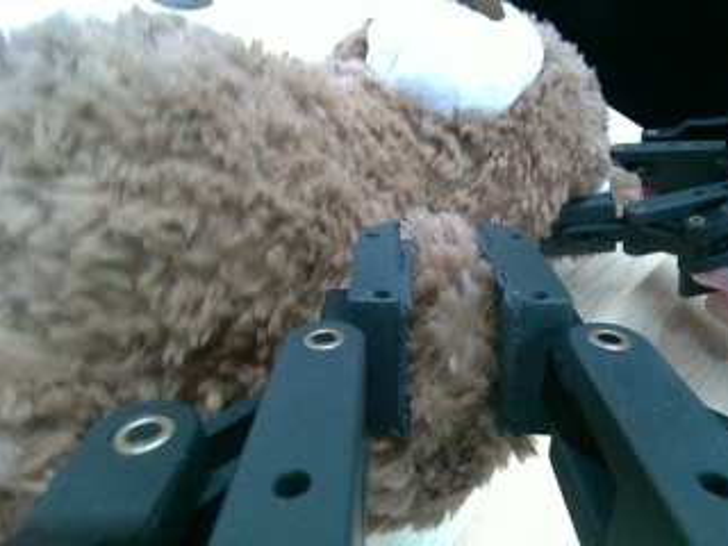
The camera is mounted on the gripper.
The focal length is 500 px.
| the spot at pixel <672, 396> depth value (inches) | 2.3 |
| the spot at pixel <663, 201> depth value (inches) | 7.3 |
| the spot at pixel <422, 328> depth value (inches) | 3.6 |
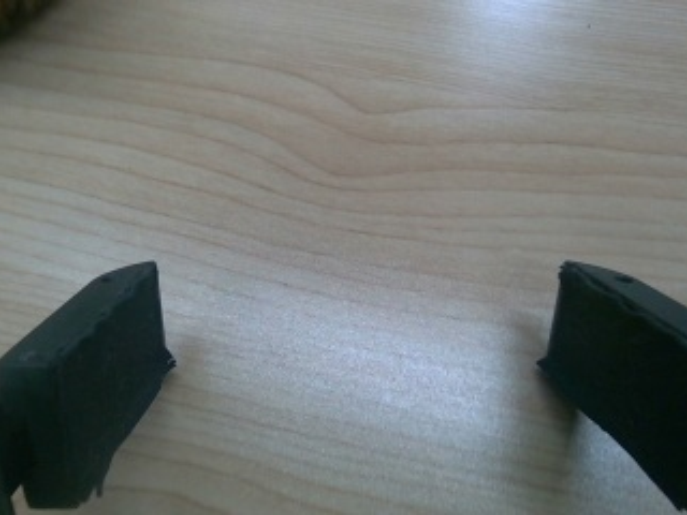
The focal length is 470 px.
| the spot at pixel <275, 419> depth value (inches) | 3.8 |
| the spot at pixel <471, 153> depth value (inches) | 5.2 |
| the spot at pixel <673, 138> depth value (inches) | 5.3 |
